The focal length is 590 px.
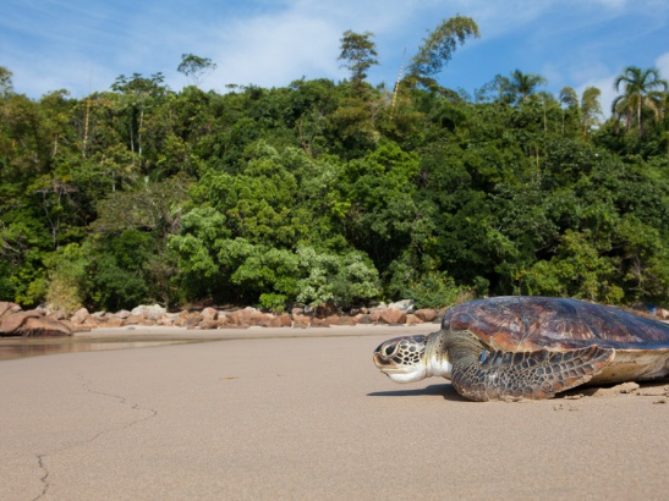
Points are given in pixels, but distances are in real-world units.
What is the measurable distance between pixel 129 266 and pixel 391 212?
12988 mm

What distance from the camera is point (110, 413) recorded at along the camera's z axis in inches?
177

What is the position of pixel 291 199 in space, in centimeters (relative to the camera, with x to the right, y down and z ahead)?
(-187, -222, 2567)

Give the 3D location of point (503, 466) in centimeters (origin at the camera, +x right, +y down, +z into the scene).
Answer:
(71, 91, 247)

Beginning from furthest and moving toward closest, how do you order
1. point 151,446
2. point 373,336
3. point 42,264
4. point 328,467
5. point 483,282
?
point 42,264 → point 483,282 → point 373,336 → point 151,446 → point 328,467

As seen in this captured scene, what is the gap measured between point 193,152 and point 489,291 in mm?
20829

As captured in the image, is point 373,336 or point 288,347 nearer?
point 288,347

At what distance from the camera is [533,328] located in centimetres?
457

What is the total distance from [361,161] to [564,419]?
2339 cm

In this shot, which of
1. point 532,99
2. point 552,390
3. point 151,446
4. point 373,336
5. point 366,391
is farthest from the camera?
point 532,99

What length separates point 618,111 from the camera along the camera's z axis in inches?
1298

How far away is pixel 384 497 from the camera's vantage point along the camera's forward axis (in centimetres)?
216

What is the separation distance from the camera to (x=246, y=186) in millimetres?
24897

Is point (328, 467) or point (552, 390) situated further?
point (552, 390)

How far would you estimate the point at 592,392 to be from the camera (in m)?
4.37

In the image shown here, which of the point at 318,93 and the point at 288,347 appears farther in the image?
the point at 318,93

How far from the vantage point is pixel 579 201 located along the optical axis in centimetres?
2369

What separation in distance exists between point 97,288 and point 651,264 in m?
24.2

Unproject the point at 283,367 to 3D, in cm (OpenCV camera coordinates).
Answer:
(-68, 154, 777)

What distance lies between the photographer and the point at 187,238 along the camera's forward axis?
2358 centimetres

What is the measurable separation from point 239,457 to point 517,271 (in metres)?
21.2

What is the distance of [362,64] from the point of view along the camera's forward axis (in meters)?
36.6

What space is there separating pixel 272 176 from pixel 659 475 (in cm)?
2424
